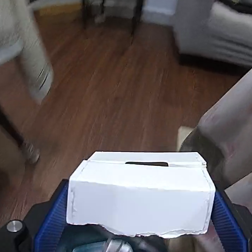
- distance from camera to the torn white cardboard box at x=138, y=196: 10 cm
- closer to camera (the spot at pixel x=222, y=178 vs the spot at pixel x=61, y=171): the spot at pixel x=222, y=178
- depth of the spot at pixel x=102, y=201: 10 cm
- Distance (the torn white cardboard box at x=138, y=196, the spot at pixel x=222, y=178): 31 cm
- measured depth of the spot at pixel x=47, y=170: 69 cm
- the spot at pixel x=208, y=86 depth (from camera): 106 cm
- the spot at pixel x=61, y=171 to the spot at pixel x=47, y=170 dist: 5 cm
